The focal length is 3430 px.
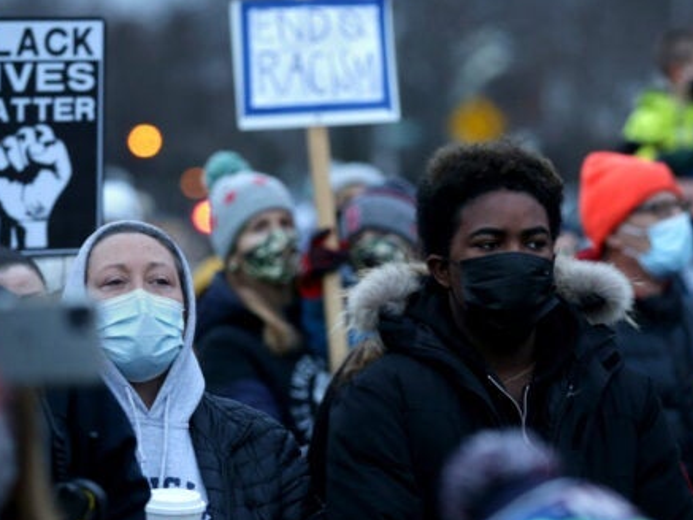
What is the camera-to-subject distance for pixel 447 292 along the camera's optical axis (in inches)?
370

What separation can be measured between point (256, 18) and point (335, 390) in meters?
6.14

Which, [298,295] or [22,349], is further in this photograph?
[298,295]

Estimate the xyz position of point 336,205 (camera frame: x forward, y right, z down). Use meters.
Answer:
(19.54, -0.05, -0.31)

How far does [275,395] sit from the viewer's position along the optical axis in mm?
13216

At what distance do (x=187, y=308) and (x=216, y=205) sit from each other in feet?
21.3

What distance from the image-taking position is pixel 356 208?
15.8 metres

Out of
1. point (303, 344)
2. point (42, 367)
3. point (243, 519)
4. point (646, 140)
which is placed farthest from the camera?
point (646, 140)

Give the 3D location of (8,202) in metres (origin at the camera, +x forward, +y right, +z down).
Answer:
(12.37, -1.21, -0.21)

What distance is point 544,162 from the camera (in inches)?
377

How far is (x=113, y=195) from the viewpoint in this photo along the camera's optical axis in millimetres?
20765

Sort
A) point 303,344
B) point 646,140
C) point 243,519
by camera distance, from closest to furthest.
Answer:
point 243,519 < point 303,344 < point 646,140

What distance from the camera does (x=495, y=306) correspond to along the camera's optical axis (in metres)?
8.93

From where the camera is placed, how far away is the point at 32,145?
40.9 feet

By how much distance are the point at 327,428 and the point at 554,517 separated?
5333 mm

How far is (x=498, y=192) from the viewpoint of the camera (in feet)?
30.4

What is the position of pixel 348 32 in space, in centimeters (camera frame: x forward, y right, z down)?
(1579, 1, -105)

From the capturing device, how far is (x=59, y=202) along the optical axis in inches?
490

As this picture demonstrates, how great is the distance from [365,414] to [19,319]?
4583 millimetres

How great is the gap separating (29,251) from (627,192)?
2.78 m

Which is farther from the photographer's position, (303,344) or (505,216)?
(303,344)

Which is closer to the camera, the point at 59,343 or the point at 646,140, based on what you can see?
the point at 59,343

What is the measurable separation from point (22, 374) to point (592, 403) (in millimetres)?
4785
